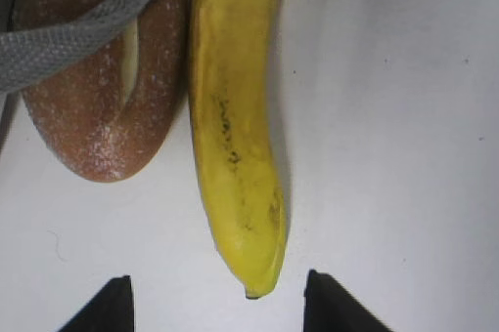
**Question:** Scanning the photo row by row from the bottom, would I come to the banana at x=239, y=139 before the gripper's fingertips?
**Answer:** no

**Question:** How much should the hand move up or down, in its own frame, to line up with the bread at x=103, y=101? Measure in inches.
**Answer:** 1.4 in up

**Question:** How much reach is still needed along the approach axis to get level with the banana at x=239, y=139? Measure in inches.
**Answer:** 3.6 in

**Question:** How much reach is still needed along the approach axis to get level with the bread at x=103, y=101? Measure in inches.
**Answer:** 3.4 in

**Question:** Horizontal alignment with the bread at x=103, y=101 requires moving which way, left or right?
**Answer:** left

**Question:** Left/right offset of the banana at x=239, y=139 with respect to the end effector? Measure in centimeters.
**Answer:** 1.1 cm to the right

